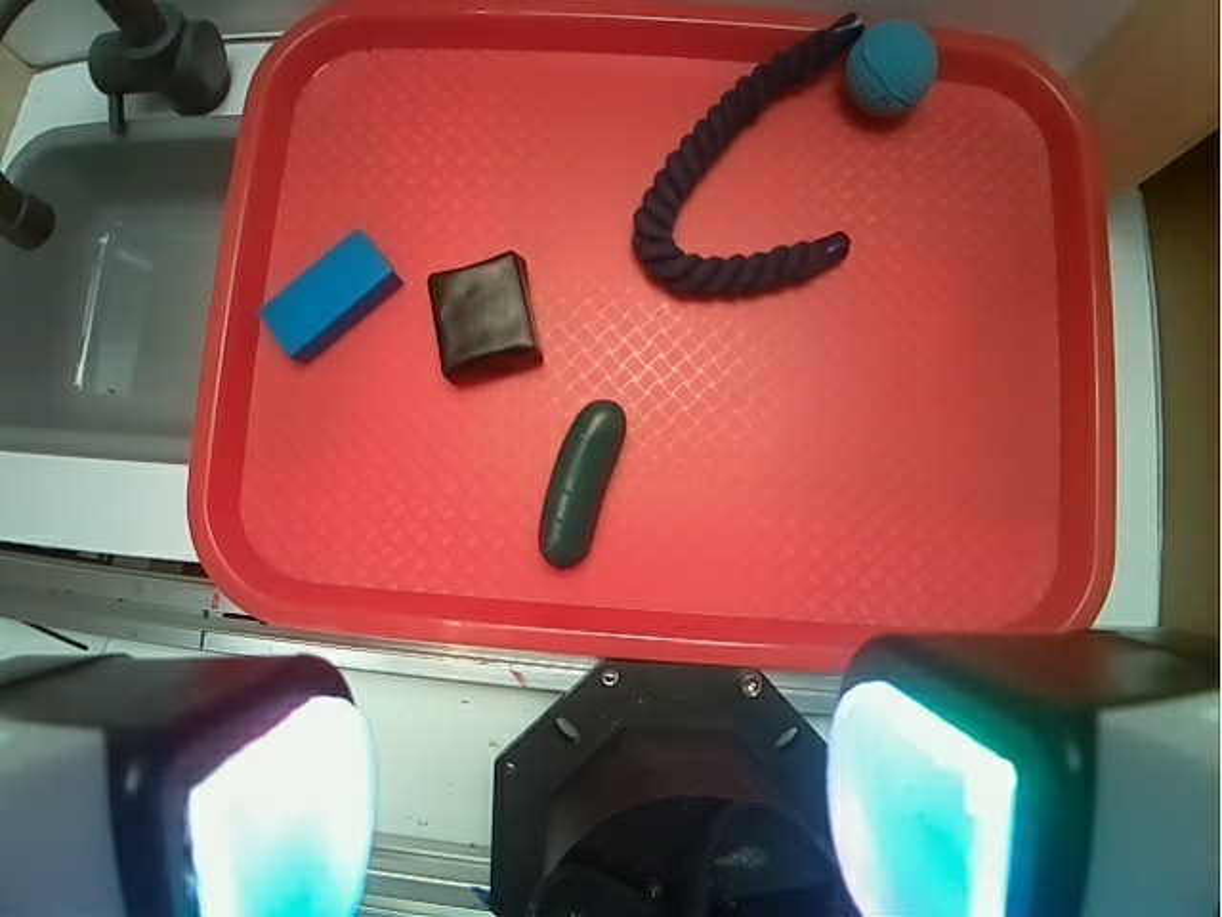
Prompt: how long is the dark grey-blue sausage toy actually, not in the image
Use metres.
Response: 0.074 m

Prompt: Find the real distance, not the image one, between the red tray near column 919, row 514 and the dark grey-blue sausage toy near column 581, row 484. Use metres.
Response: 0.155 m

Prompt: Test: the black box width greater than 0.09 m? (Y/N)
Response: N

